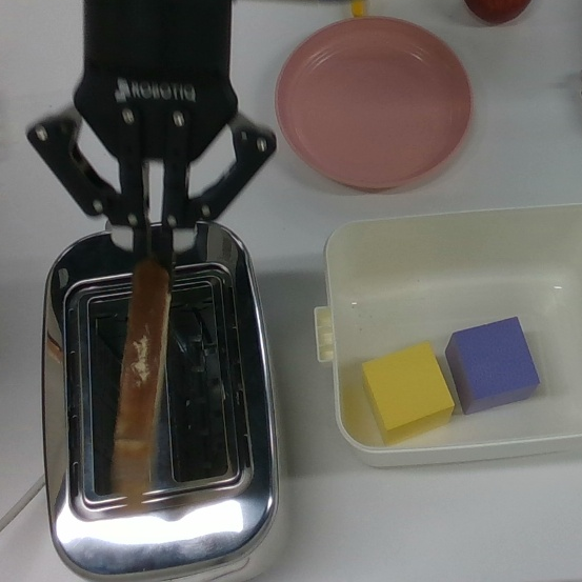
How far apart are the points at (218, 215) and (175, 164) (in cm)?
3.6
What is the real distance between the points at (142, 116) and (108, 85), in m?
0.023
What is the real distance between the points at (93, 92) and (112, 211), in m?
0.065
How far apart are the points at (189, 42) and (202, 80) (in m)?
0.030
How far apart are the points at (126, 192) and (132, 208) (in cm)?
0.9
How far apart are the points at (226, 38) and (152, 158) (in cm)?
7.5
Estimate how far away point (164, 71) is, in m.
0.463
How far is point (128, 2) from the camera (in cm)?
45.3
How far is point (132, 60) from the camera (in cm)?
45.8
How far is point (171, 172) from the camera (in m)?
0.492
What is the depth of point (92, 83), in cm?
48.4
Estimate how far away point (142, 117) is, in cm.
48.9
